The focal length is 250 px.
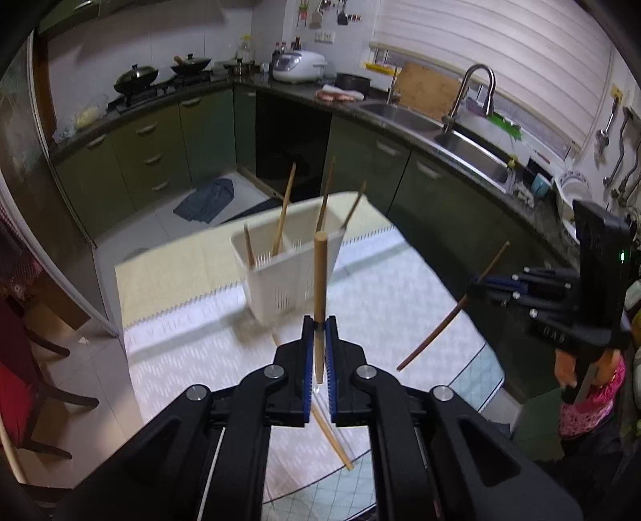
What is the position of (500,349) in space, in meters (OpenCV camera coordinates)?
(0.887, 0.417, 0.906)

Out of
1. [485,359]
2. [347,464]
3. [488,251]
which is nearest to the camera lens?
[347,464]

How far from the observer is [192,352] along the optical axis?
1.086 ft

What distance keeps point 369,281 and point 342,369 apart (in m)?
0.383

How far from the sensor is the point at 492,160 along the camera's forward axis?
2.877 feet

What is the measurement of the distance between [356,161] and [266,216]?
64.9 centimetres

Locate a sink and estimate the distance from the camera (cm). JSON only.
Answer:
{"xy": [469, 148], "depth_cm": 90.8}

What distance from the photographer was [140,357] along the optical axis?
1.000ft

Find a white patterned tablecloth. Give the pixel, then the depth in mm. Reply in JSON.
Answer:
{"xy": [381, 288], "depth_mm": 448}

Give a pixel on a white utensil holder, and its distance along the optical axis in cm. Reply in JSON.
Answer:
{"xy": [281, 280], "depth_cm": 30.6}

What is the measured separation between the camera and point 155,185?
134.9 cm

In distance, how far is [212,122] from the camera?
1.354 m

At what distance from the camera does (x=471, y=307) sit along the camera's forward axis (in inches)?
37.14

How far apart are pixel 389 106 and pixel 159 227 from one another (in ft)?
5.224

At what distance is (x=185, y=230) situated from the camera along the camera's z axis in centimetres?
140.6

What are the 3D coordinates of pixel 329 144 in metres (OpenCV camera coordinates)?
(0.055, -0.557, 1.051)

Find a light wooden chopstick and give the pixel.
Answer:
(319,276)

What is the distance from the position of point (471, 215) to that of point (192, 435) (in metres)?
0.937

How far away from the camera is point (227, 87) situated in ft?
4.072

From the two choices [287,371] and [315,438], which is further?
[315,438]

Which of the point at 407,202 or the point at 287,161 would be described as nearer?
the point at 407,202
